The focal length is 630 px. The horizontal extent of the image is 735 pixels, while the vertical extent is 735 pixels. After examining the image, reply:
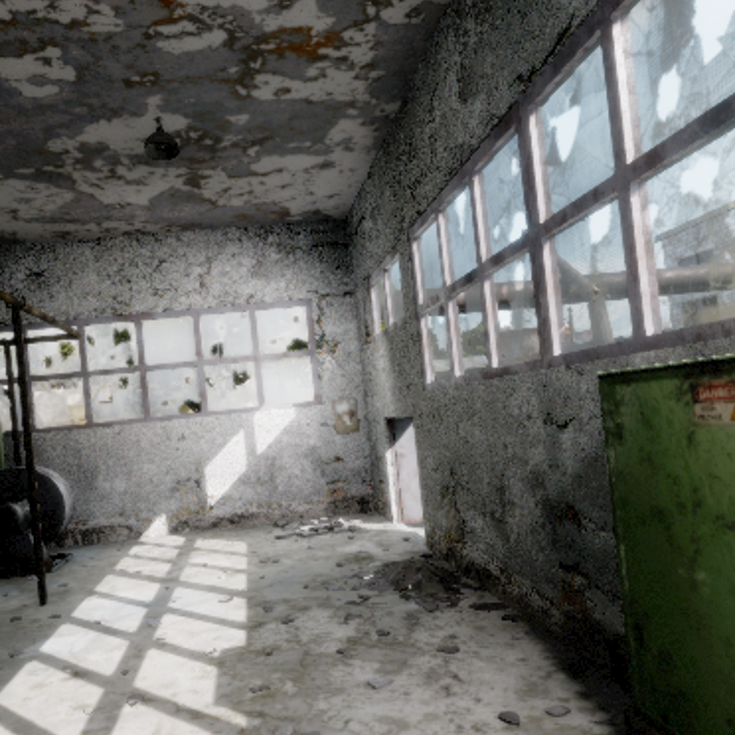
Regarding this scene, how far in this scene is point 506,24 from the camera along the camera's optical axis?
627cm

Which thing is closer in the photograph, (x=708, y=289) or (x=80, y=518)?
(x=80, y=518)

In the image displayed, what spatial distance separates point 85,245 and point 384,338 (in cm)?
727

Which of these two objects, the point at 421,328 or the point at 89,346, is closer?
the point at 421,328

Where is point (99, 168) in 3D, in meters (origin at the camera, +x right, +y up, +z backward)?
(-4.59, 3.35, -10.47)

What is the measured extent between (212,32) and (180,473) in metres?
9.38

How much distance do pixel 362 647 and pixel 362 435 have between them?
8564mm

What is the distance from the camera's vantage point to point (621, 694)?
5.05m

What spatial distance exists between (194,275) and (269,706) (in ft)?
36.1

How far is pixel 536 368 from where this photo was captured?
6287 millimetres

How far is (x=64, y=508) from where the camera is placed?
37.2ft

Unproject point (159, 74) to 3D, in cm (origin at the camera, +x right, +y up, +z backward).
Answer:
(-270, 372, -803)

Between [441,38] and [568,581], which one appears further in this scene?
[441,38]

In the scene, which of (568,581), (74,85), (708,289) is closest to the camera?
(568,581)

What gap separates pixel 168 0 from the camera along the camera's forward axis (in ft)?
22.1

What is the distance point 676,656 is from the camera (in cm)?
371

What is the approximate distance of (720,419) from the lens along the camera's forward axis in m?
3.28

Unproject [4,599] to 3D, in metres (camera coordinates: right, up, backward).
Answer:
(-5.68, -3.63, -9.04)

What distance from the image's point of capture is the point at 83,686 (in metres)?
5.64

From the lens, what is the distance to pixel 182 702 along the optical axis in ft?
17.1

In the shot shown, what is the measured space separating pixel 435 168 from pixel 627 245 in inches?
167

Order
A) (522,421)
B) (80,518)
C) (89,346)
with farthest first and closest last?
(89,346) → (80,518) → (522,421)

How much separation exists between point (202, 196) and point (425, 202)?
538 centimetres
